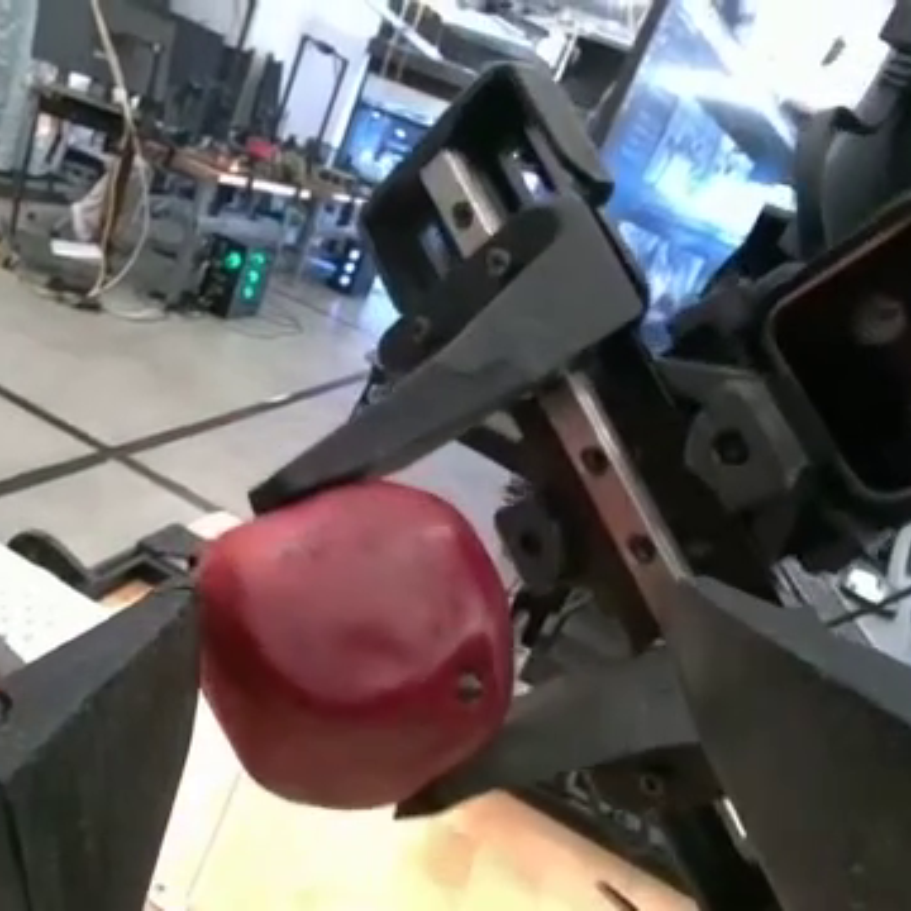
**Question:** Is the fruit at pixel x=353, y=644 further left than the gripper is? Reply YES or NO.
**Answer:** YES

